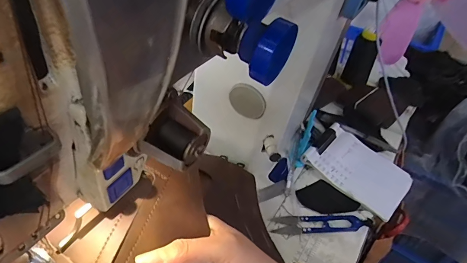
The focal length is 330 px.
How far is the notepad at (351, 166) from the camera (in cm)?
49.8
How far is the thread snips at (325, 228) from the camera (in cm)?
43.7
